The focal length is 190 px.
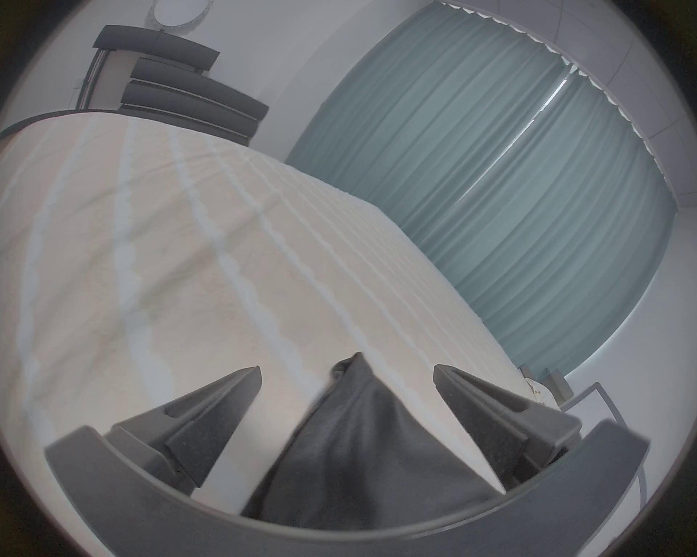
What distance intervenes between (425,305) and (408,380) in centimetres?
22.8

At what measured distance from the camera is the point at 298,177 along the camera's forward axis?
0.46 m

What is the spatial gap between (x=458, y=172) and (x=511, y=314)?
1.09 meters

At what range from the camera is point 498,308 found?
1128 millimetres

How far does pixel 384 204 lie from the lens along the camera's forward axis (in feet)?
4.68

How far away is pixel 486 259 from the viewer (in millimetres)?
1128

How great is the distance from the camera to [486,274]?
1.14 metres

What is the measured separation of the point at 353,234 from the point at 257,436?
370 mm

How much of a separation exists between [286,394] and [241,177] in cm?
30.7

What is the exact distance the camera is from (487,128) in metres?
0.92

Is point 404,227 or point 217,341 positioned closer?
point 217,341

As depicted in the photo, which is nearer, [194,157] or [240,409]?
[240,409]

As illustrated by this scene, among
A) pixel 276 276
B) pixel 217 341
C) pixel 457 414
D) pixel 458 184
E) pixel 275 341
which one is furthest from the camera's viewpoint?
pixel 458 184

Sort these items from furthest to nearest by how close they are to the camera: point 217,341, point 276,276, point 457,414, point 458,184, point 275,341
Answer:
1. point 458,184
2. point 276,276
3. point 275,341
4. point 217,341
5. point 457,414

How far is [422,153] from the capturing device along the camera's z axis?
1213mm

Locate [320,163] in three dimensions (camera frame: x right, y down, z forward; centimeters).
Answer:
(-26.2, -113.0, 166.1)

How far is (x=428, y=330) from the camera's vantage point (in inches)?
11.86

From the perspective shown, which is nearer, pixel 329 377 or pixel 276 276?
pixel 329 377

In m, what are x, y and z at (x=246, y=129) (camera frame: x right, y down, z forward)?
(-0.881, -1.303, 1.251)

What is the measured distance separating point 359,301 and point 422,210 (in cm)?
131.1

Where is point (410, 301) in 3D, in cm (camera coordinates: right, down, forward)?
(11.6, 4.3, 33.6)

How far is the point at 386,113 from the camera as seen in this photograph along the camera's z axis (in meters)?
1.25

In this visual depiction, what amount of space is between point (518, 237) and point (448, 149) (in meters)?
0.80
